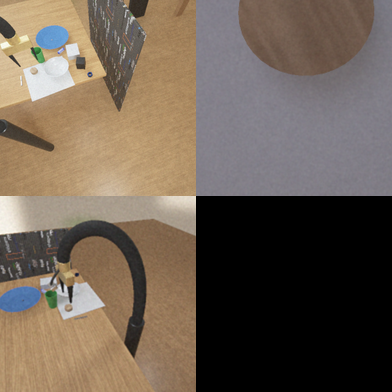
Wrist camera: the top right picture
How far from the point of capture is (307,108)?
0.226 meters

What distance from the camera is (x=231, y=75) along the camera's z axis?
217 millimetres

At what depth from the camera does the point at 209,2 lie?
20.1 centimetres

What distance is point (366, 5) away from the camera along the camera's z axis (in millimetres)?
180

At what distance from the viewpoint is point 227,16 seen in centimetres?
20.4
